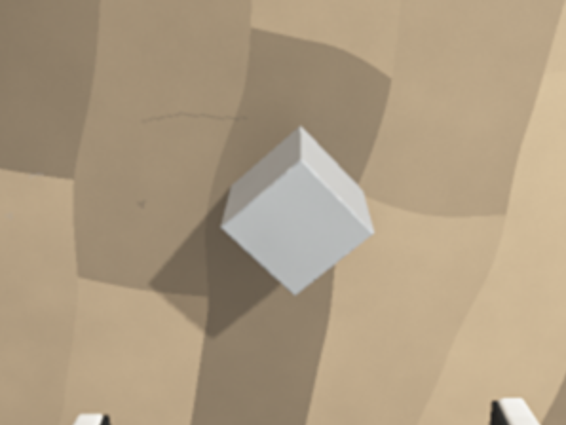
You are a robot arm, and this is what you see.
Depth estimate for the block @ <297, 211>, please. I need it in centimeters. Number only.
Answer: 15.6
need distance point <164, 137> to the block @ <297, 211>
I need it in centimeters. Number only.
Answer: 5.1
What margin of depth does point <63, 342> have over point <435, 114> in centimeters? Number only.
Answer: 3.8
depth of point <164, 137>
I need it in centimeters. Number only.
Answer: 17.9
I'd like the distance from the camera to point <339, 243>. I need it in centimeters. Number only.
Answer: 16.0
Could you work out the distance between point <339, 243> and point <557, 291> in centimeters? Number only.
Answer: 8.9
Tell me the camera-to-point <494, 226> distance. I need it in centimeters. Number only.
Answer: 19.0
